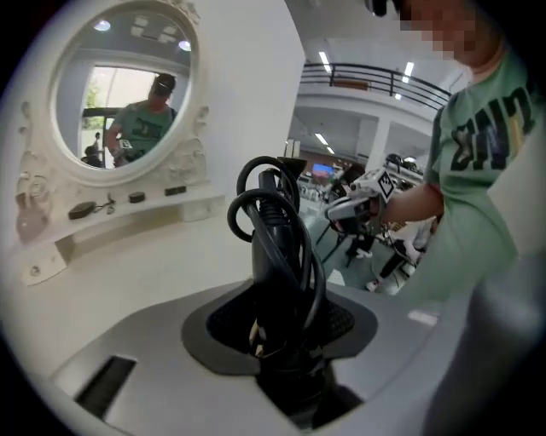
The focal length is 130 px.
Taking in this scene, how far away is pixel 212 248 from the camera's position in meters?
0.34

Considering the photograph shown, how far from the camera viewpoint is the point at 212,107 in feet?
1.31

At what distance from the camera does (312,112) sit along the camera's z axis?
3.54 m

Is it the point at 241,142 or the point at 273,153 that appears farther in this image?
the point at 273,153

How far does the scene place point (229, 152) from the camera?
58.3 cm

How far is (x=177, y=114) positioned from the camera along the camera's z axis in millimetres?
315

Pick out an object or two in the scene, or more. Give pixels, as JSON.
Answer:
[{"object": "hair dryer", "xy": [273, 246]}, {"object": "oval ornate mirror", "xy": [119, 94]}]

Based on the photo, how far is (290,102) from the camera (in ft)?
2.49

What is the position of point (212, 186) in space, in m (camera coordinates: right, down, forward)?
(-0.292, -0.143, 0.565)

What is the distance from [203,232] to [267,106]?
2.496ft

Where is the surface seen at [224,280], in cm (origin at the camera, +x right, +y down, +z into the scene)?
(-10.9, 14.3, 25.7)

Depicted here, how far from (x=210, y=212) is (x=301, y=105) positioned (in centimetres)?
470.3

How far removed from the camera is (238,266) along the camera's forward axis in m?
0.31

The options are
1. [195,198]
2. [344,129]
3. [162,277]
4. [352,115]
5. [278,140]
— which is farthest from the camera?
[344,129]

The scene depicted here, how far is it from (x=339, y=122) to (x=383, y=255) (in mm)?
4177

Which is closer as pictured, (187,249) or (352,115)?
(187,249)

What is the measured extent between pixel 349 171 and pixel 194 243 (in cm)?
144.4

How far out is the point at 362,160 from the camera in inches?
171.75
